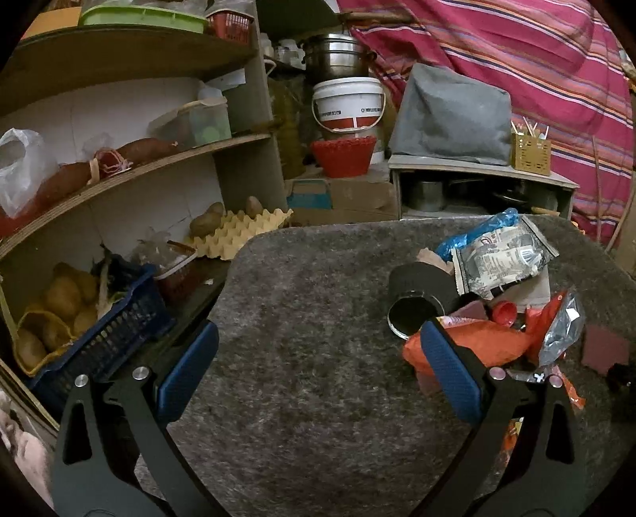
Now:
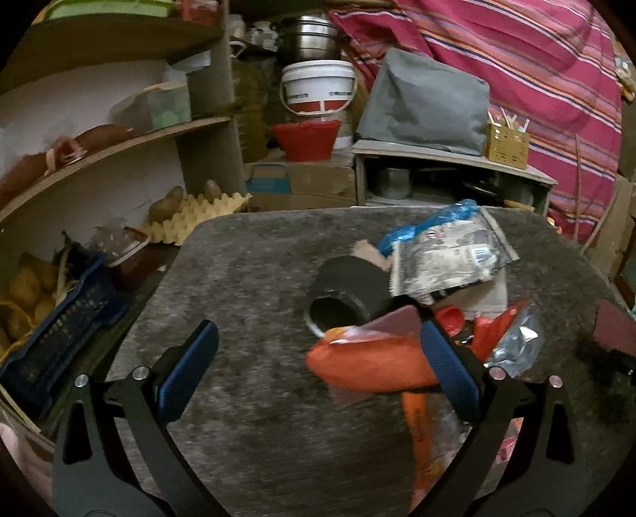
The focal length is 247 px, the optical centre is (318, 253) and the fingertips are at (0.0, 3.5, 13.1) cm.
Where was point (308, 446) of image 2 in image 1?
[401, 433]
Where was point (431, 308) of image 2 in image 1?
[488, 305]
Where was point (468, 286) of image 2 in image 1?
[521, 281]
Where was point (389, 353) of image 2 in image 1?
[473, 336]
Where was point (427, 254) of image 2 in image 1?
[484, 257]
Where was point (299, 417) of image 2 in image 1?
[390, 408]
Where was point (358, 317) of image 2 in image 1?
[439, 312]
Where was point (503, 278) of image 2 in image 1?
[546, 274]
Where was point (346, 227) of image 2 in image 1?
[401, 238]
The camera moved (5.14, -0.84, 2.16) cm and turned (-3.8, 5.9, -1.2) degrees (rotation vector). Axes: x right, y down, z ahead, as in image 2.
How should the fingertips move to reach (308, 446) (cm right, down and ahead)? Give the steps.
In image 1: (401, 433)
Lens distortion: too large to triangulate
Estimated depth ≈ 13.3 cm
Right of the camera ≈ -0.7 cm
Down from the camera ≈ 13.4 cm
From the fingertips = (right, down, depth) − fingertips = (-0.7, 13.4, 13.3) − (0.0, 3.5, 13.1) = (-0.7, 9.9, 0.2) cm
Between the fingers? no
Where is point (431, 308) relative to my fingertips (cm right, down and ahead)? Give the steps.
In image 1: (488, 305)
Lens distortion: too large to triangulate
Estimated depth ≈ 21.4 cm
Right of the camera ≈ 10.8 cm
Down from the camera ≈ 5.3 cm
From the fingertips = (right, down, depth) − fingertips = (10.8, 5.3, 21.4) − (0.0, 3.5, 13.1) = (10.8, 1.8, 8.3) cm
Between the fingers? no
